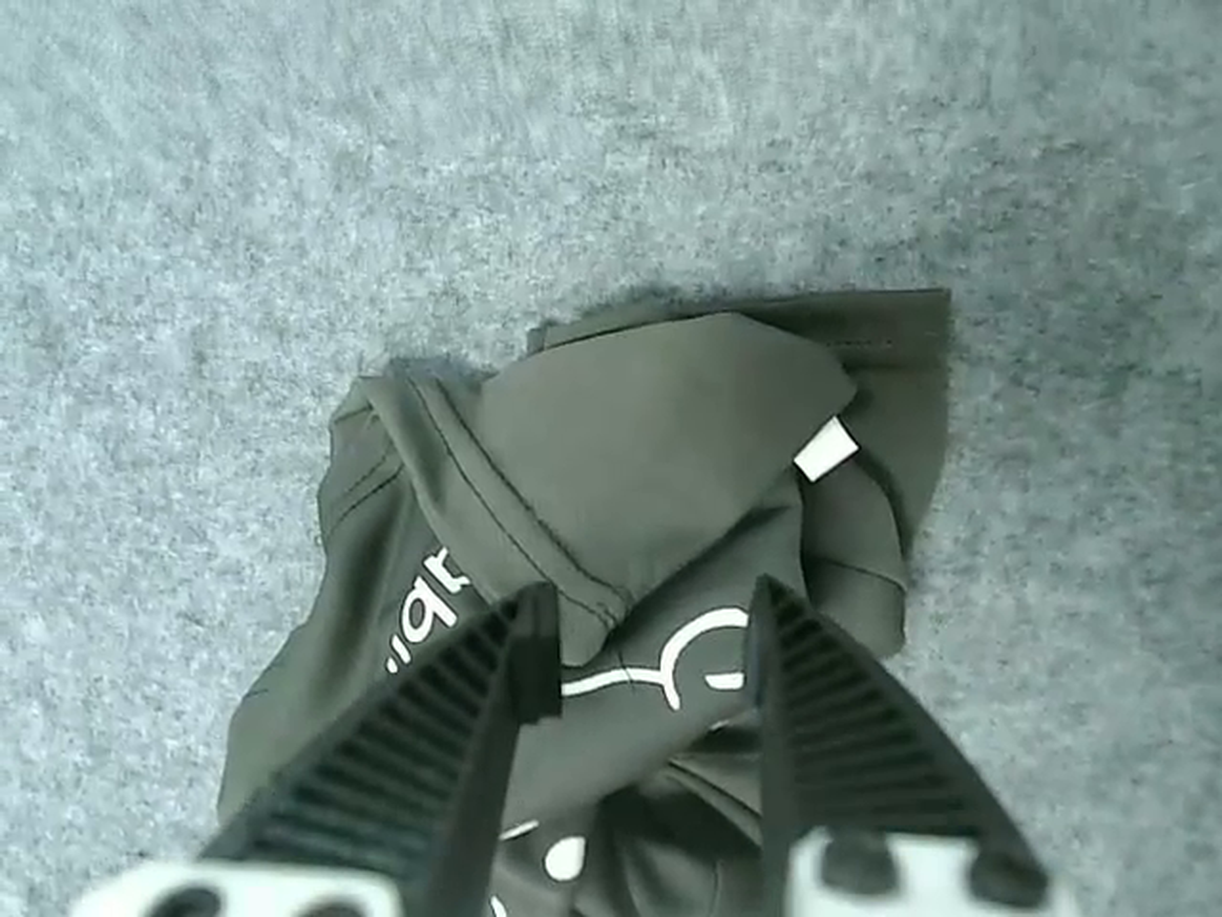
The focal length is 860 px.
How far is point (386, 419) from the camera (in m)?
0.222
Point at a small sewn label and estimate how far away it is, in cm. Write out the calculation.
Location: (833, 444)
Edge pixels: (804, 474), (847, 431)
Span in the image = sqrt((847 - 804)^2 + (474 - 431)^2) = 61 px
Physical span ≈ 1.4 cm
Distance from the camera = focal length * physical span / span in the image = 860 * 1.4 / 61 = 19.7 cm
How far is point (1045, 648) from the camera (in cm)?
22.0
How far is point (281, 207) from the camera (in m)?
0.246
